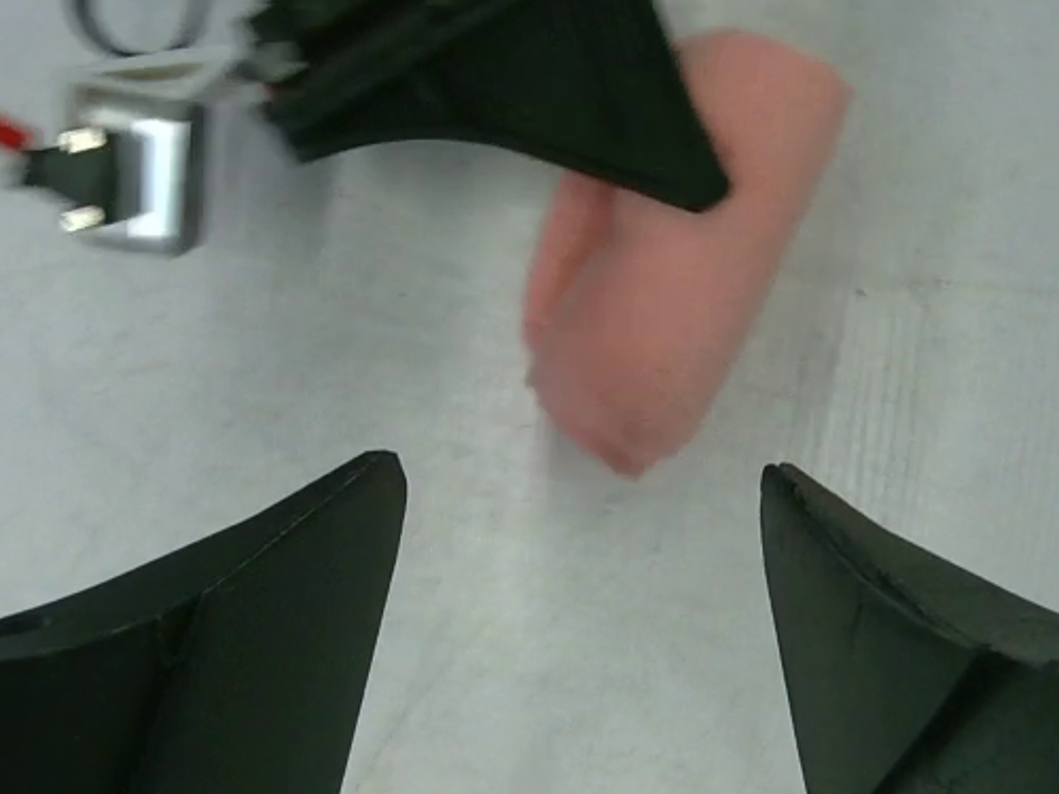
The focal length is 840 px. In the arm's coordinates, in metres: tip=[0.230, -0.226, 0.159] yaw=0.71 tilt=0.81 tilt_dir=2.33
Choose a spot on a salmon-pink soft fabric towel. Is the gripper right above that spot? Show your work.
Salmon-pink soft fabric towel: pixel (644, 297)
Going straight down, the gripper lands at: (612, 413)
Offset right in the image ≈ 0.009 m
Offset up in the image ≈ 0.035 m
Image right, in the arm's axes = (cos(yaw), sin(yaw)) = (cos(0.71), sin(0.71)) = (0.758, 0.652)
Image up, in the arm's axes = (-sin(yaw), cos(yaw)) = (-0.652, 0.758)
Move = offset right × image right + offset up × image up = 0.009 × (0.758, 0.652) + 0.035 × (-0.652, 0.758) = (-0.016, 0.032) m
New position = tip + move = (0.230, -0.226) + (-0.016, 0.032) = (0.214, -0.194) m
Distance to move = √((-0.016)² + 0.032²) = 0.036 m
Lined up (within 0.02 m)? 0.036 ≥ 0.02, so no
